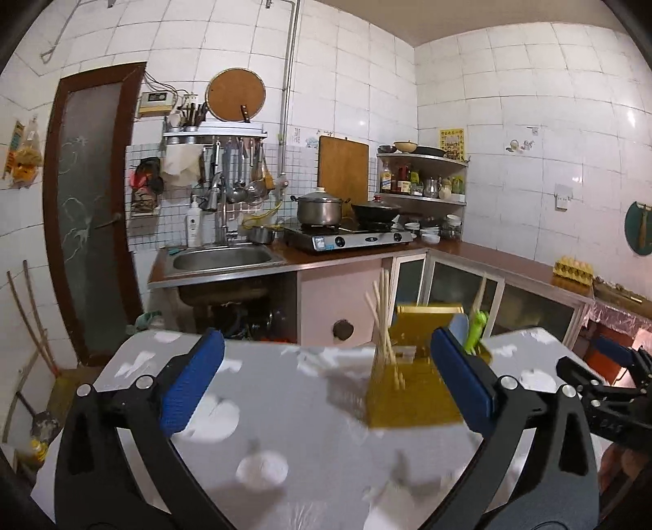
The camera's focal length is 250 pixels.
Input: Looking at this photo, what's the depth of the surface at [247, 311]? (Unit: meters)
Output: 1.45
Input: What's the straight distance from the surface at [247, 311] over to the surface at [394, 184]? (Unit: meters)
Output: 1.42
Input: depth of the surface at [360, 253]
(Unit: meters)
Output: 1.27
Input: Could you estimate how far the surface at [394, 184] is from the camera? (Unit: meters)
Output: 1.88
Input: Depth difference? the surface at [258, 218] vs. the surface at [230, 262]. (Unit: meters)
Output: 0.40
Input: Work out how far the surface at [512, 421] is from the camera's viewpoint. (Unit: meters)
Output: 0.04
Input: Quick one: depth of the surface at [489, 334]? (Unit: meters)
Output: 1.19
